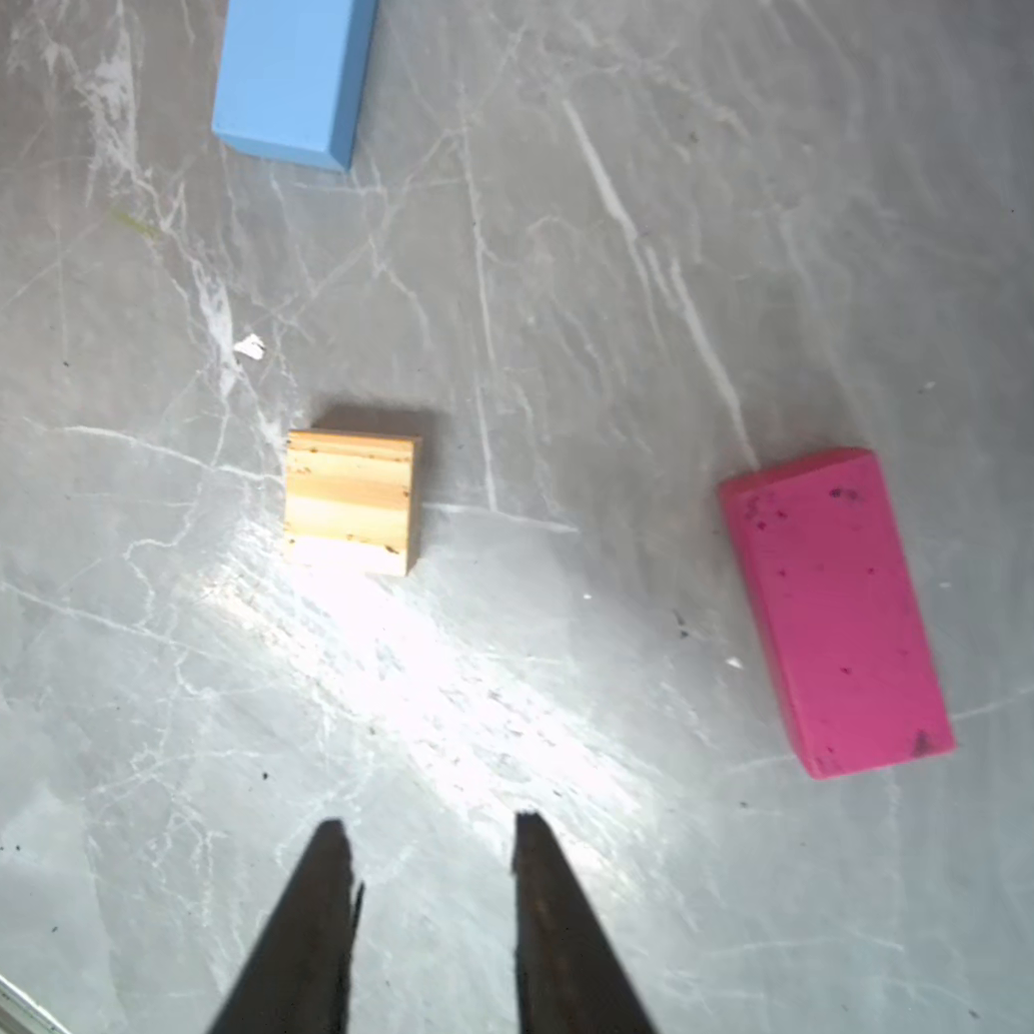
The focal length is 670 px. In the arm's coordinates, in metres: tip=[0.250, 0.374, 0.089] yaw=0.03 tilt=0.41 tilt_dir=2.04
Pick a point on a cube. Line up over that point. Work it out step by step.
Cube: at (353, 498)
Spot straight below the gripper: (493, 664)
Offset right in the picture ~ -0.031 m
Offset up in the picture ~ 0.040 m
Picture right, in the arm's axes = (cos(yaw), sin(yaw)) = (cos(0.03), sin(0.03)) = (1.000, 0.030)
Picture up, in the arm's axes = (-sin(yaw), cos(yaw)) = (-0.030, 1.000)
Move = offset right * picture right + offset up * picture up = -0.031 * (1.000, 0.030) + 0.040 * (-0.030, 1.000) = (-0.032, 0.039) m
Target = tip + move = (0.250, 0.374) + (-0.032, 0.039) = (0.218, 0.413) m
Distance to move = sqrt((-0.032)**2 + 0.039**2) = 0.050 m
Lined up already (within 0.02 m)? 0.050 >= 0.02, so no
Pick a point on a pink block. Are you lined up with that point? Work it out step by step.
Pink block: at (836, 611)
Spot straight below the gripper: (493, 664)
Offset right in the picture ~ 0.072 m
Offset up in the picture ~ 0.021 m
Picture right, in the arm's axes = (cos(yaw), sin(yaw)) = (cos(0.03), sin(0.03)) = (1.000, 0.030)
Picture up, in the arm's axes = (-sin(yaw), cos(yaw)) = (-0.030, 1.000)
Move = offset right * picture right + offset up * picture up = 0.072 * (1.000, 0.030) + 0.021 * (-0.030, 1.000) = (0.071, 0.023) m
Target = tip + move = (0.250, 0.374) + (0.071, 0.023) = (0.321, 0.397) m
Distance to move = sqrt(0.071**2 + 0.023**2) = 0.075 m
Lined up (within 0.02 m)? 0.075 >= 0.02, so no
